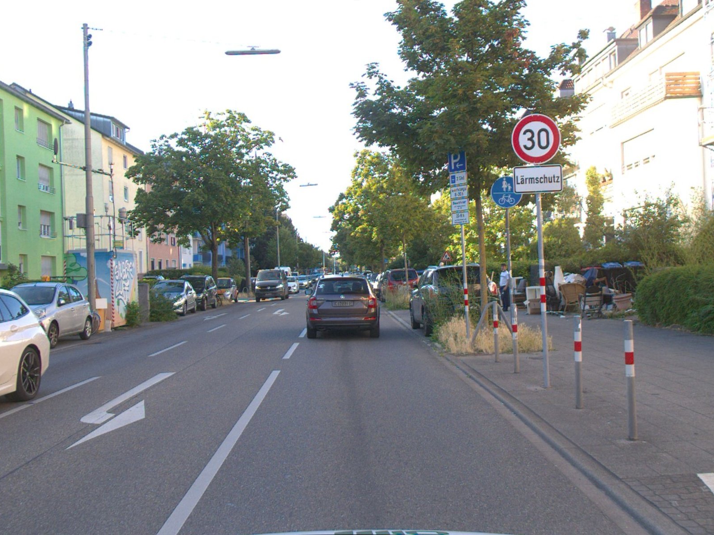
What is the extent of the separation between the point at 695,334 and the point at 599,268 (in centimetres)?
982

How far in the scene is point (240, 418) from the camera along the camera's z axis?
7.42m

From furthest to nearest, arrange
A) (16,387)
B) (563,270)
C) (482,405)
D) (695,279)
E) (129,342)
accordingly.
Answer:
1. (563,270)
2. (129,342)
3. (695,279)
4. (16,387)
5. (482,405)

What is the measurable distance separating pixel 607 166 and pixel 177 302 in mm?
21206

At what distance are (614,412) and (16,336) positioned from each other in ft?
22.7

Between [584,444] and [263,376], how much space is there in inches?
221

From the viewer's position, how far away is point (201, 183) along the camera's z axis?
38035 millimetres

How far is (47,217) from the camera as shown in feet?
151

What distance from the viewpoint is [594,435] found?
629cm

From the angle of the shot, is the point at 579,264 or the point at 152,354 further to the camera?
the point at 579,264

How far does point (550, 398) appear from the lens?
8032 mm

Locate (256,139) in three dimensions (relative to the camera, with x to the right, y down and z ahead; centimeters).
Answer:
(-589, -718, 4231)

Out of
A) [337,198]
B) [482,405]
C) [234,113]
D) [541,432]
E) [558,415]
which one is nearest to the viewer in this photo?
[541,432]

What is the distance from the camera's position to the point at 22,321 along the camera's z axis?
30.0ft

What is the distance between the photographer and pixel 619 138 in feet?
109

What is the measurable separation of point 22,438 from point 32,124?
41.6m

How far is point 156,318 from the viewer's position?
90.7ft

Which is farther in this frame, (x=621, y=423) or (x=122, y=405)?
(x=122, y=405)

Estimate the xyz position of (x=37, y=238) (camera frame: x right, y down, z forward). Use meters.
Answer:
(-19.45, -1.71, 43.72)

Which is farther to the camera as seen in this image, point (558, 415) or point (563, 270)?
point (563, 270)

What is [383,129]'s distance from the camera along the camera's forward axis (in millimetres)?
14519

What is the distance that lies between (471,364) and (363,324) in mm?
4750

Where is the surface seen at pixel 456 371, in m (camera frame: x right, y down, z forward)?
(1.51, 1.49, 10.88)
